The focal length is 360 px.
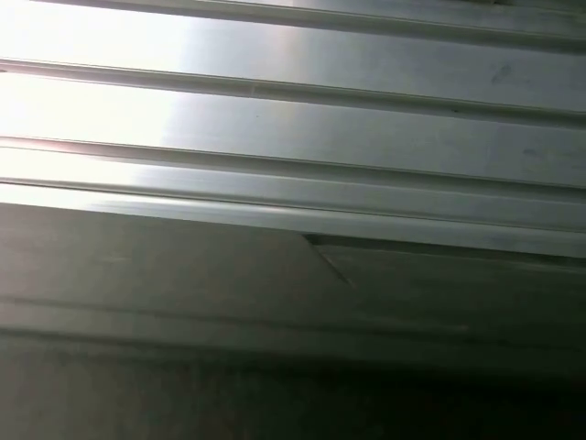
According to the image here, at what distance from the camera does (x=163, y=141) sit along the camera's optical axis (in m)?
0.20

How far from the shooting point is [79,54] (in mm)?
196

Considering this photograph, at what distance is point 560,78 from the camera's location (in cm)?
19.9

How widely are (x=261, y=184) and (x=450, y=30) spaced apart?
136 millimetres

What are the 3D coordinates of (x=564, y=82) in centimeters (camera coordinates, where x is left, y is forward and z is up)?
(-15.1, 19.9, 7.9)

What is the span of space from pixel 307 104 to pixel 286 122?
0.051 ft

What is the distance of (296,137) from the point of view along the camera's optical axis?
0.674 feet

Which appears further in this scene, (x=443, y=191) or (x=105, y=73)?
(x=443, y=191)

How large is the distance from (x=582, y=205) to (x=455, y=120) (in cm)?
10.0

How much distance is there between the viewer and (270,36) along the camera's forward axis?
0.641 ft

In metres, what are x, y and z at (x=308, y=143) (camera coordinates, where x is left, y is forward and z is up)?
(-0.009, 0.206, 0.046)

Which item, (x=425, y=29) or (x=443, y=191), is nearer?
(x=425, y=29)

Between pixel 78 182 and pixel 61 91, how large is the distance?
0.171ft

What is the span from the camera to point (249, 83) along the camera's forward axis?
0.662 ft

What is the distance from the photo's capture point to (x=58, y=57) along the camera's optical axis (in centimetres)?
19.6

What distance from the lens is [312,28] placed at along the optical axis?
19.5cm

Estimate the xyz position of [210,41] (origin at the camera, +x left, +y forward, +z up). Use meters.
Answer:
(0.045, 0.195, 0.099)

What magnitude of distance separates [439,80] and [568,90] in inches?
2.85

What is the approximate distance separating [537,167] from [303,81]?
0.14 metres

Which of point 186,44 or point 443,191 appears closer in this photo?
point 186,44

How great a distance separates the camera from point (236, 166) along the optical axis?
8.56 inches
